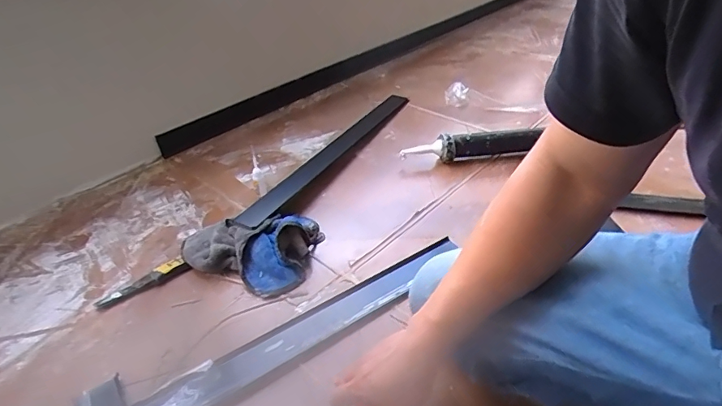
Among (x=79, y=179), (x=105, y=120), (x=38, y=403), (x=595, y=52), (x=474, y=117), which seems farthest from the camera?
(x=474, y=117)

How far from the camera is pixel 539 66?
155.0 cm

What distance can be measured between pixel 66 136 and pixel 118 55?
25.8cm

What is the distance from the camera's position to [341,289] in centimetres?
74.8

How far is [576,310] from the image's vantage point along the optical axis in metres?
0.44

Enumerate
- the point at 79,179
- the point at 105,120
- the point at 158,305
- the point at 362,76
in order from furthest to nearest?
the point at 362,76 > the point at 79,179 > the point at 105,120 > the point at 158,305

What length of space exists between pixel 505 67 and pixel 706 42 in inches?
55.09

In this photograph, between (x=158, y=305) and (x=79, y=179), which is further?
(x=79, y=179)

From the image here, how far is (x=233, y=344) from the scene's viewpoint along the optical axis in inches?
26.53

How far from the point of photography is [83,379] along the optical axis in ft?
2.13

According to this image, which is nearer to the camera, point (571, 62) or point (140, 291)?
point (571, 62)

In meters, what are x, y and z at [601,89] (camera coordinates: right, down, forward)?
(0.178, -0.084, 0.341)

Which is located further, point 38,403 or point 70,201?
point 70,201

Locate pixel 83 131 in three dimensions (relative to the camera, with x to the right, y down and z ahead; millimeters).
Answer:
(-569, -146, 947)

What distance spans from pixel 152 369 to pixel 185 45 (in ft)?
2.04

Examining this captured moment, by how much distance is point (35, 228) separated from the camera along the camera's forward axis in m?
0.93

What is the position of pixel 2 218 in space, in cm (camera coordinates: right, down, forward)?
(-81.8, 3.4, 105.0)

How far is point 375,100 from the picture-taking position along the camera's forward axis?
4.437 ft

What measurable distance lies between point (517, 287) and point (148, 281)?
60.7 centimetres

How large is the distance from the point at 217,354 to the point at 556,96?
545mm

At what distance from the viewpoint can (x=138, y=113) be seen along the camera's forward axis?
1.01 meters

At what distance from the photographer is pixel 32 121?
2.746 ft

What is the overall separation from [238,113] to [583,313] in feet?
3.48
